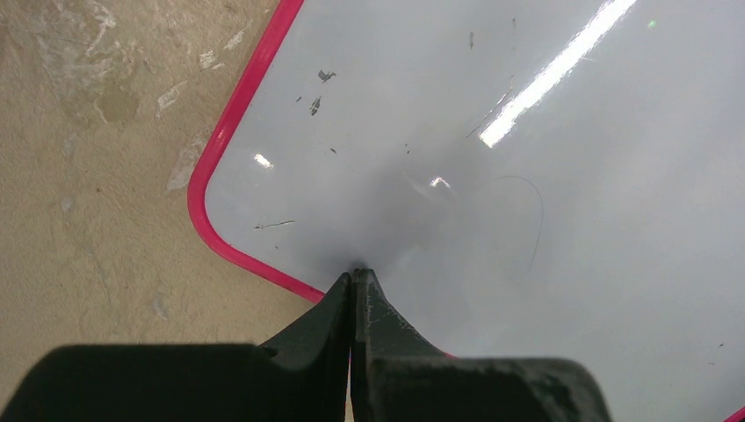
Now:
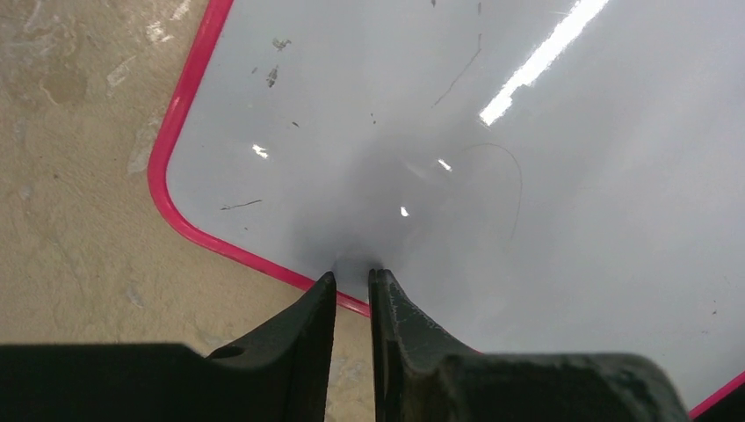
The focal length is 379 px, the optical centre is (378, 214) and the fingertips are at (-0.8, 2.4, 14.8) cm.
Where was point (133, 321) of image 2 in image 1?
[157, 332]
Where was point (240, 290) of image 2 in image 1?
[263, 306]
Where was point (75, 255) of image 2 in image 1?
[108, 266]
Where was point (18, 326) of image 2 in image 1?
[44, 333]
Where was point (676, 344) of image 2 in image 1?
[683, 373]
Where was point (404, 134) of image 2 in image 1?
[434, 163]
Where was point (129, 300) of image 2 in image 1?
[155, 311]
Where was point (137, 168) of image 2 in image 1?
[177, 185]
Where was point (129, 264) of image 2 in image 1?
[158, 276]
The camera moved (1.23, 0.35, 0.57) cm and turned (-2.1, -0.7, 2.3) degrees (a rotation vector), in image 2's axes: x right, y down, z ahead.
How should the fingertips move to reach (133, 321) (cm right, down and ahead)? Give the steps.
Same point in image 1: (157, 332)
Lens distortion: small
With the camera's turn undone = (157, 332) rotated by (2.1, 0.7, -2.3) degrees = (170, 325)
Parallax in x = 170 − 133 = 37 px
Pixels from centre = 170 − 378 = -208 px
Depth = (focal length × move right − pixels from centre × move ahead) ÷ parallax = (379 × 1.23 − (-208) × 0.57) ÷ 37 = (466.17 − (-118.56)) ÷ 37 = 584.73 ÷ 37 = 15.8 cm
Right of the camera ≈ -10.4 cm
Down from the camera ≈ 4.5 cm
Offset = (right, down, depth) − fingertips = (-10.4, 4.5, 15.8) − (-0.8, 2.4, 14.8) = (-9.6, 2.1, 1.0) cm
Would closing now pinch that exact spot? no
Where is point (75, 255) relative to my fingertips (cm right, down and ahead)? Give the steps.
Same point in image 1: (108, 266)
Lens distortion: small
With the camera's turn undone = (108, 266) rotated by (2.1, 0.7, -2.3) degrees = (118, 262)
Parallax in x = 118 − 75 = 43 px
Pixels from centre = 118 − 378 = -260 px
Depth = (focal length × move right − pixels from centre × move ahead) ÷ parallax = (379 × 1.23 − (-260) × 0.57) ÷ 43 = (466.17 − (-148.2)) ÷ 43 = 614.37 ÷ 43 = 14.3 cm
Right of the camera ≈ -11.6 cm
Down from the camera ≈ 1.6 cm
Offset = (right, down, depth) − fingertips = (-11.6, 1.6, 14.3) − (-0.8, 2.4, 14.8) = (-10.8, -0.8, -0.5) cm
Would closing now pinch that exact spot? no
